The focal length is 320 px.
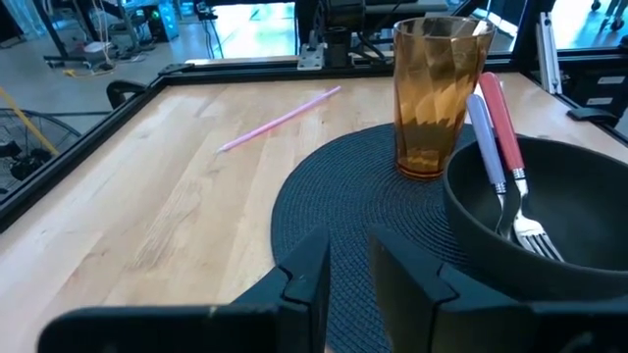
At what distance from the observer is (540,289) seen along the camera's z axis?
196 mm

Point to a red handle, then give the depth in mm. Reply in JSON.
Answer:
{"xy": [505, 127], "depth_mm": 281}

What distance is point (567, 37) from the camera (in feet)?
9.966

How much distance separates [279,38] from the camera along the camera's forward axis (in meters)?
3.811

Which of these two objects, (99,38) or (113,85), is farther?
(99,38)

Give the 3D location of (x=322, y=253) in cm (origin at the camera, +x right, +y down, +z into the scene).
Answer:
(0.1, 1.9, 8.1)

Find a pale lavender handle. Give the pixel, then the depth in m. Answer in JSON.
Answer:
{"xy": [484, 132], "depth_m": 0.278}

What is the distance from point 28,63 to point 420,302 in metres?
5.523

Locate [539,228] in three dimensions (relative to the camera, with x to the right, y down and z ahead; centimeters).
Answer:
(18.4, 4.1, 26.1)

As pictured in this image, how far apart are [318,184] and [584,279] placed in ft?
0.822

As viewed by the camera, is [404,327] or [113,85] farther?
[113,85]

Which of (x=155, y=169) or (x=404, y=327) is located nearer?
(x=404, y=327)

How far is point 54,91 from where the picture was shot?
10.326ft

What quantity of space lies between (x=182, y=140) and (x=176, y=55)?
393.9cm

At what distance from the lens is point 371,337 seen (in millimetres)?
228

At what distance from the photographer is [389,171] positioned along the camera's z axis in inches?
15.17

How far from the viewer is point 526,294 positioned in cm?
21.1

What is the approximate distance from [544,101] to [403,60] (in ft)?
1.181

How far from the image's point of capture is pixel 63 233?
0.333 metres
